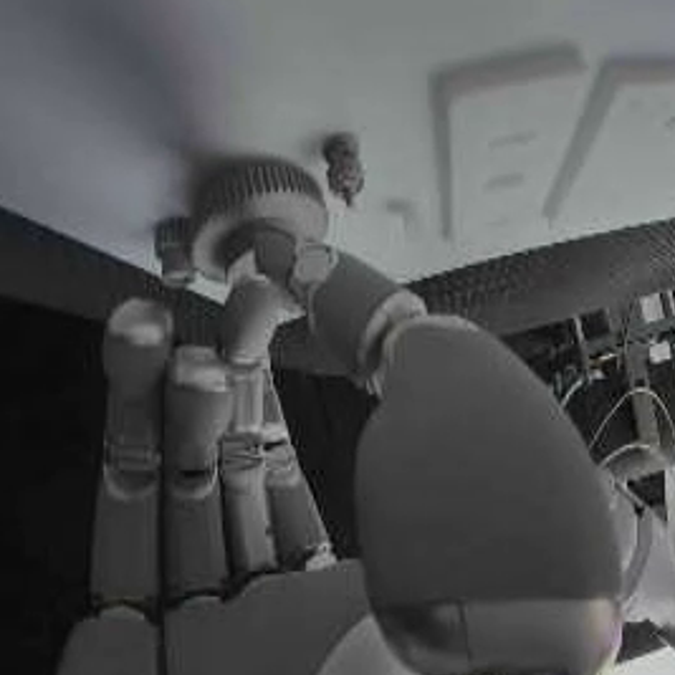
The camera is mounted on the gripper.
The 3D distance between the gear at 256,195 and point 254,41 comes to 1.8 inches.
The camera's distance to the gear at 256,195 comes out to 4.6 inches.
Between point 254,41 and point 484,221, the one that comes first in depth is point 254,41.
